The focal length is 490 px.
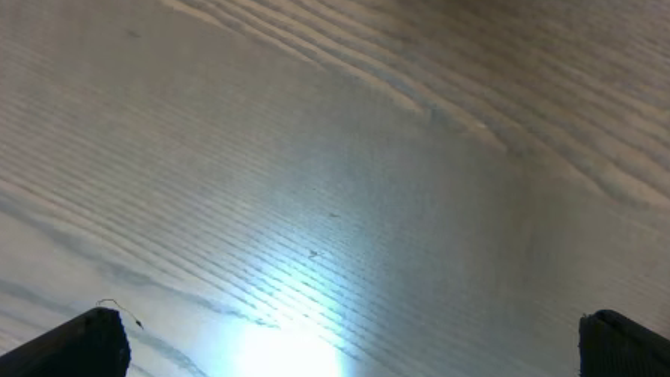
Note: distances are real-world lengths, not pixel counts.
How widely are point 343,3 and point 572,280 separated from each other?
25.2 cm

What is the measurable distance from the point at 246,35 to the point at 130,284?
0.662 feet

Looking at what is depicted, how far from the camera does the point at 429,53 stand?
33.4 centimetres

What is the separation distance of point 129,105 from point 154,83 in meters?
0.025

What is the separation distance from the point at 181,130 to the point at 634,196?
0.323 metres

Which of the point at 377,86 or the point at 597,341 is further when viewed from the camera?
the point at 377,86

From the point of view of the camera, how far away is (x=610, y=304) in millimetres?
340

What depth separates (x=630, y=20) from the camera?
1.056 ft

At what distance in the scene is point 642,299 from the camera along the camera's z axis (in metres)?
0.338

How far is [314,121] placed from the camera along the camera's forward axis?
0.344 m

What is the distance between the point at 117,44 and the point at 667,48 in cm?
38.8

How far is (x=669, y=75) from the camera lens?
0.323m

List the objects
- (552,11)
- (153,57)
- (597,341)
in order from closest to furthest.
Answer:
(597,341), (552,11), (153,57)

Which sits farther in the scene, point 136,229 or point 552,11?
point 136,229

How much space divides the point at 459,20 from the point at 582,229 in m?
0.169

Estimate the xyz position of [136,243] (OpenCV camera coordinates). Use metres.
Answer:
(-0.146, 0.040, 0.362)

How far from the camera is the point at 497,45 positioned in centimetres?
33.0

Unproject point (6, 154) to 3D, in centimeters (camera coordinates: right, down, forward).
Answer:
(-24.5, -2.5, 36.3)

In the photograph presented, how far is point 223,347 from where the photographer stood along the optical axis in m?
0.364

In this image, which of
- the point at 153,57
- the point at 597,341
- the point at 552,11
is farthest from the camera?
the point at 153,57

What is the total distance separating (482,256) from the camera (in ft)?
1.128

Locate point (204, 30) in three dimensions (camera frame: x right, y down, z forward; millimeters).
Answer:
(-94, -113, 344)

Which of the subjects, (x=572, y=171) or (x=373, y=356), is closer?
(x=572, y=171)
